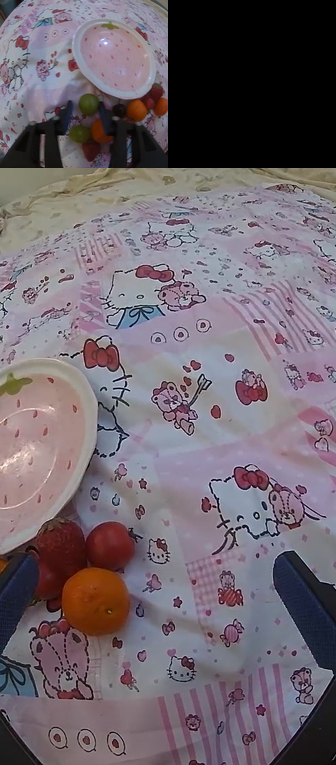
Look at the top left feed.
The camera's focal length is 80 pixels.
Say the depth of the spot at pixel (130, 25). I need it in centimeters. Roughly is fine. 16 centimeters
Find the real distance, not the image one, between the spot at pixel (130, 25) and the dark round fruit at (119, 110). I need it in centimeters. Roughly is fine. 23 centimeters
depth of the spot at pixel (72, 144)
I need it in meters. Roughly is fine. 0.11 meters
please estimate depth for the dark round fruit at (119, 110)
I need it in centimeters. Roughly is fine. 11 centimeters
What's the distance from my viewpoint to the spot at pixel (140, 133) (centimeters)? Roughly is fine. 4 centimeters
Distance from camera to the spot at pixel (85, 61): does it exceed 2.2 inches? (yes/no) Yes
